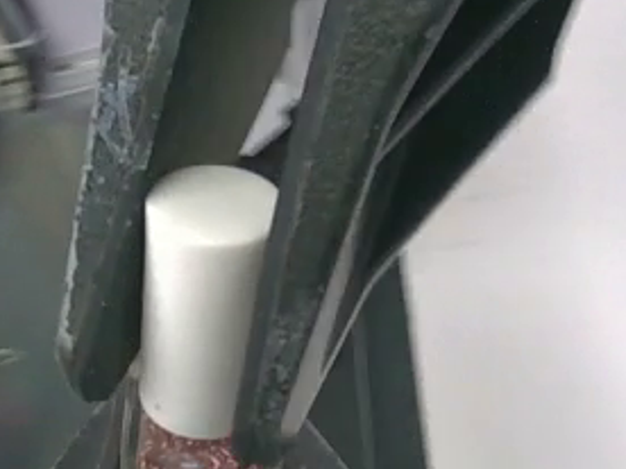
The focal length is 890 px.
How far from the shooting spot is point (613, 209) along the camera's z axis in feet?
2.094

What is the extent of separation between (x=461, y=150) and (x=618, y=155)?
1.908 feet

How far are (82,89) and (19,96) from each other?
70 mm

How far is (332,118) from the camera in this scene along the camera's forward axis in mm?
86

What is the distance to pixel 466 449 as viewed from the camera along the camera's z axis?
549 mm

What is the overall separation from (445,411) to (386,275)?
0.388ft

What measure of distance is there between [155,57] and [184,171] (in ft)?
0.048

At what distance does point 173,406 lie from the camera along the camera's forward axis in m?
0.103

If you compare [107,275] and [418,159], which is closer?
[107,275]

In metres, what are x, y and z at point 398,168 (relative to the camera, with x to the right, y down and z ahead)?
(0.011, -0.008, 0.117)

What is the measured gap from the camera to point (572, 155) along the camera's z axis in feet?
2.222

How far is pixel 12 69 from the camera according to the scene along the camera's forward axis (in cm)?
89.9

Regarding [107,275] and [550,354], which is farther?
[550,354]

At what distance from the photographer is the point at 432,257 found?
0.648 m

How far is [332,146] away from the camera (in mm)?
87

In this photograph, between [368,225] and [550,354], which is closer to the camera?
[368,225]

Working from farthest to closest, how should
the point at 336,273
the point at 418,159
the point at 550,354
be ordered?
the point at 550,354
the point at 418,159
the point at 336,273

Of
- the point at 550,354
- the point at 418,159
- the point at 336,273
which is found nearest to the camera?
the point at 336,273

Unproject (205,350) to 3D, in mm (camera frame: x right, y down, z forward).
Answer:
(-12, 13, 98)

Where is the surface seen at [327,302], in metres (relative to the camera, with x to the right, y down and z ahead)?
(0.001, 0.007, 0.093)

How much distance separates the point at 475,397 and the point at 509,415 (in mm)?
24

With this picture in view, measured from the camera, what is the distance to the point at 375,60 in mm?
85

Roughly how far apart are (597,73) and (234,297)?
0.678 m
